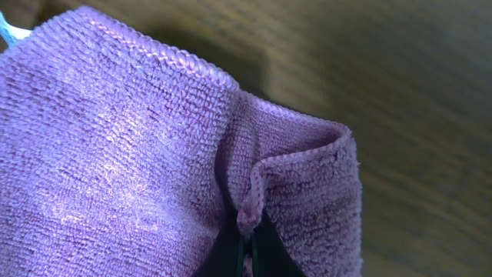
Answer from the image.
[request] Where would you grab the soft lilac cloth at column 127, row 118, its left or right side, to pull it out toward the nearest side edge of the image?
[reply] left
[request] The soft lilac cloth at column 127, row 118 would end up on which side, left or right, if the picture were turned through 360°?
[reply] left
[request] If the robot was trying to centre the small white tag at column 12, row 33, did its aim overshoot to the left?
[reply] no
